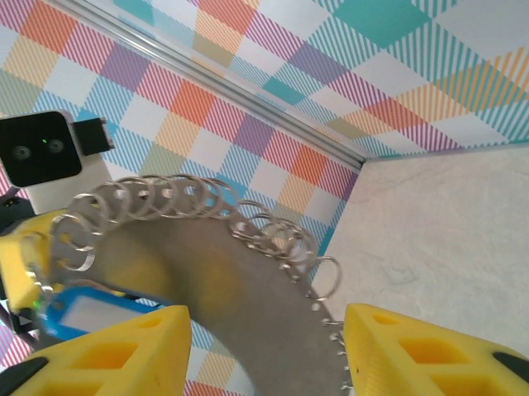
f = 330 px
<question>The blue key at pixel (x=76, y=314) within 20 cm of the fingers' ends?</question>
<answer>yes</answer>
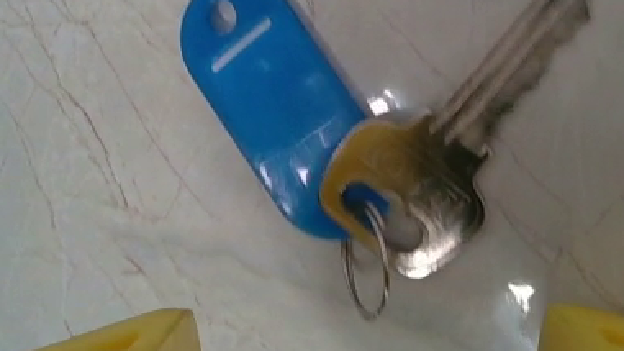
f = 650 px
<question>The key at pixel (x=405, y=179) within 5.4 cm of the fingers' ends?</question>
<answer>yes</answer>
